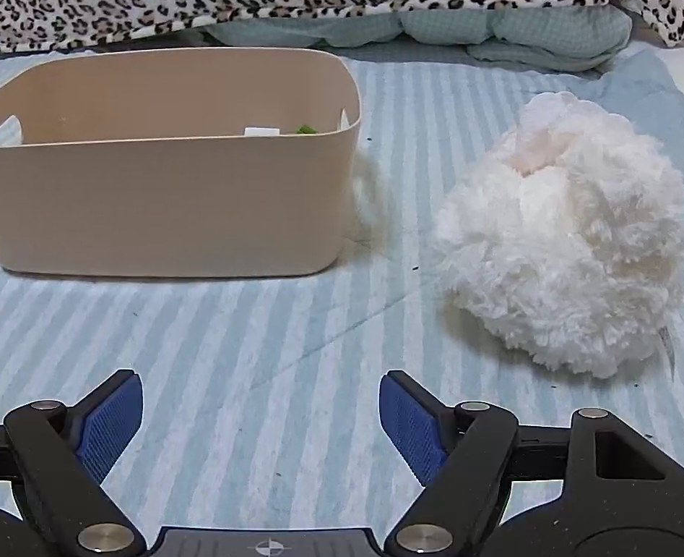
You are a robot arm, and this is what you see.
**Question:** Say whether the point at 105,137 is located less than 100 cm from the camera that shot this.
A) Yes
B) No
**Answer:** A

**Question:** At what distance from the camera does the point at 680,296 appear?
A) 13 cm
B) 27 cm
**Answer:** B

**Question:** What's the z-distance of the point at 183,307 from the camera?
A) 54 cm
B) 35 cm
C) 23 cm
**Answer:** B

